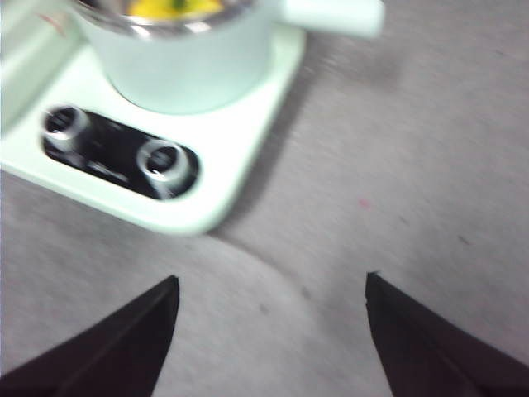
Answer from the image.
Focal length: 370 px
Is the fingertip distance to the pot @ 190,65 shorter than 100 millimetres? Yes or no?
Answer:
No.
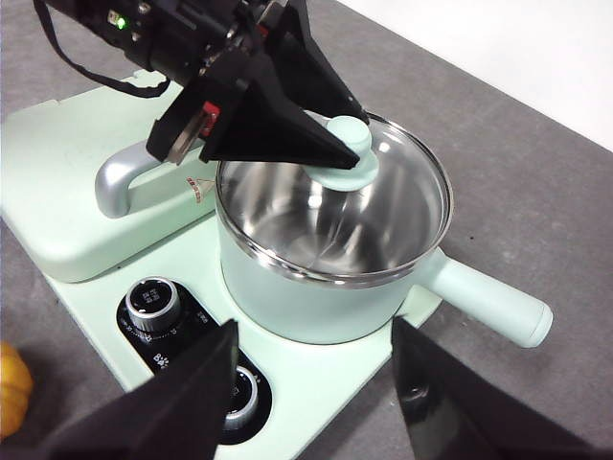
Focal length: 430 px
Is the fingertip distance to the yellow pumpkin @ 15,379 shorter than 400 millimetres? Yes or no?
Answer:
Yes.
